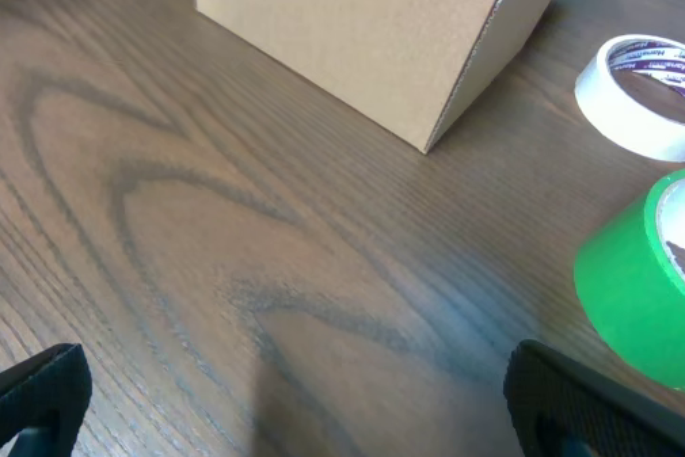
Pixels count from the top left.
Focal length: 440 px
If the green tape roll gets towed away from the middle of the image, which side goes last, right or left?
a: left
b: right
a: left
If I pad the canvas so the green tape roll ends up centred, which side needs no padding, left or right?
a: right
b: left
b: left
